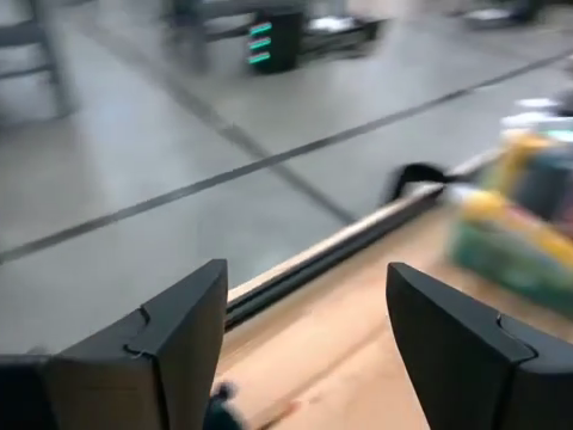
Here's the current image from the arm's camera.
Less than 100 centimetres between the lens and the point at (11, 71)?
No.
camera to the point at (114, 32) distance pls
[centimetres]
412.5 centimetres.
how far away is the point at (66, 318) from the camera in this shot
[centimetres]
137.8 centimetres.
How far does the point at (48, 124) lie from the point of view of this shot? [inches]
98.7 inches.
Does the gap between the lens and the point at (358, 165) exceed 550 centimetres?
No.
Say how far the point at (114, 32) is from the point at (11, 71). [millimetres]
1975 millimetres.
